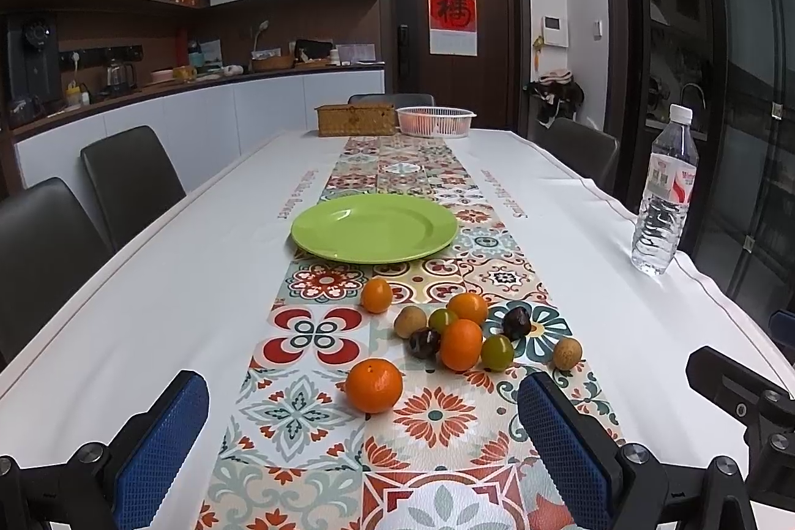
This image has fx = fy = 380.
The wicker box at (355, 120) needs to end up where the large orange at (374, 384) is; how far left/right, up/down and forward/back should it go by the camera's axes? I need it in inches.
1.2 inches right; 21.8 inches down; 36.0 inches back.
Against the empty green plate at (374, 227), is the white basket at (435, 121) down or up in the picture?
Up.
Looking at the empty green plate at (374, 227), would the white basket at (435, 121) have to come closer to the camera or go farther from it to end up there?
Closer.
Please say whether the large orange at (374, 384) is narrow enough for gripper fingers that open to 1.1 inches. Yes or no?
No.
